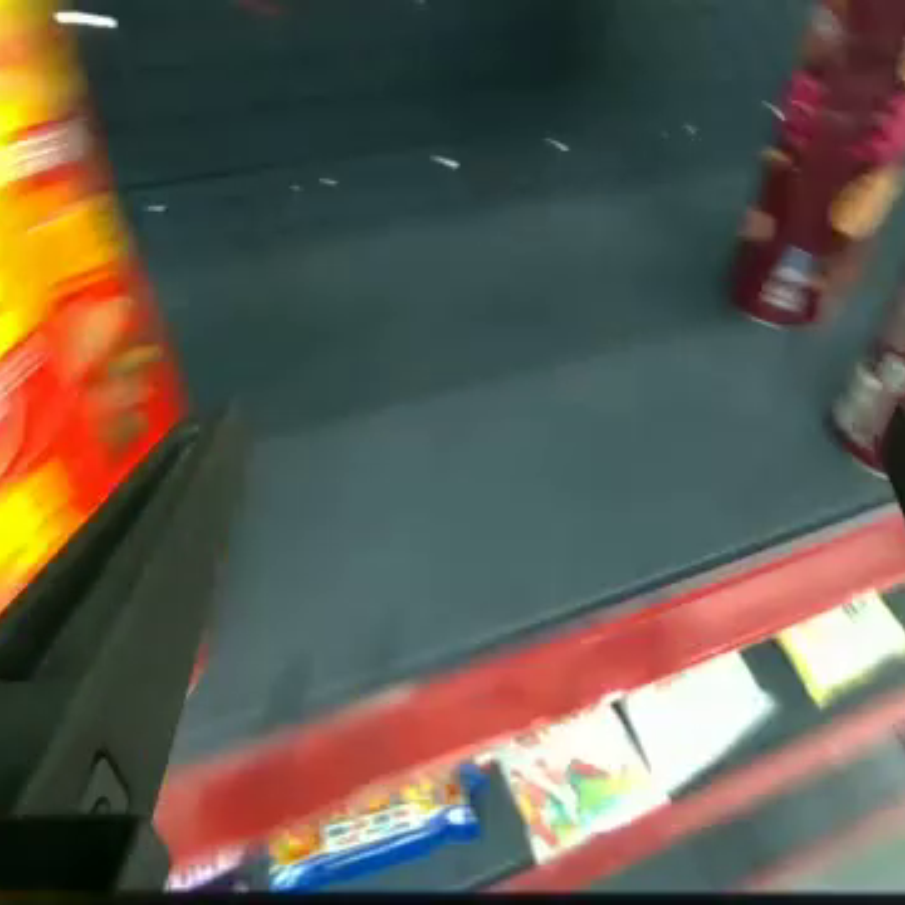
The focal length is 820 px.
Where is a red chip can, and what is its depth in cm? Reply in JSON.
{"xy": [888, 49], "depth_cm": 36.3}
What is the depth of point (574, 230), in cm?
53.3
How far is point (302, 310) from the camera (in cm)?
45.4
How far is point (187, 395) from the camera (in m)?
0.402
